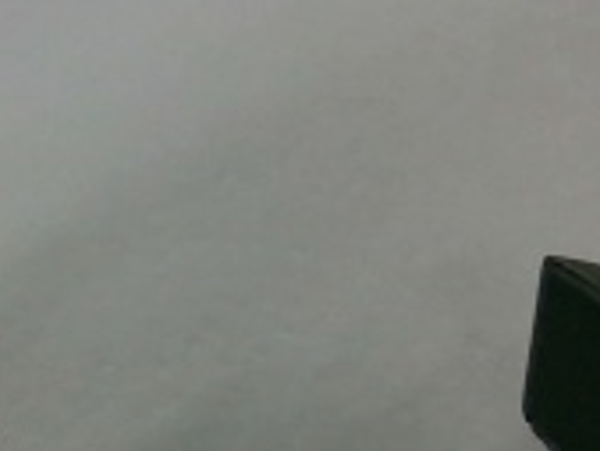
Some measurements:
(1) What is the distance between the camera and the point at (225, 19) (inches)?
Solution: About 7.0 inches from the camera.
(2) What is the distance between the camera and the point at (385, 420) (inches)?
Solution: About 5.1 inches from the camera.
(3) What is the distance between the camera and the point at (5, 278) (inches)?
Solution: About 5.8 inches from the camera.
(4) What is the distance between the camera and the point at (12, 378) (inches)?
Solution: About 5.4 inches from the camera.
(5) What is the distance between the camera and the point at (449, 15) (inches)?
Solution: About 6.8 inches from the camera.
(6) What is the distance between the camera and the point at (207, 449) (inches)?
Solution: About 5.1 inches from the camera.
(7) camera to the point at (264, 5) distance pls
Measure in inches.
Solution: Approximately 7.0 inches.
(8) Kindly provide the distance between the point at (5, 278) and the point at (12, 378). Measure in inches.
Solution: Best guess: 0.9 inches.
